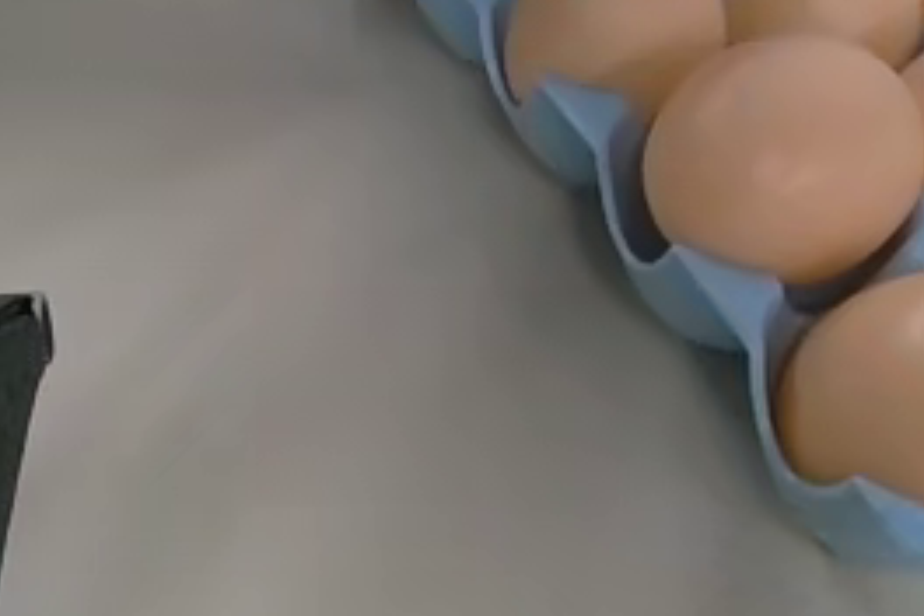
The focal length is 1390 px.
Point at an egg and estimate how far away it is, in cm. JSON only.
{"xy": [782, 155], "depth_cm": 21.0}
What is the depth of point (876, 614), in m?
0.20
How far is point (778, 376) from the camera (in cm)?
20.7
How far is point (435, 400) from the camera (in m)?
0.23
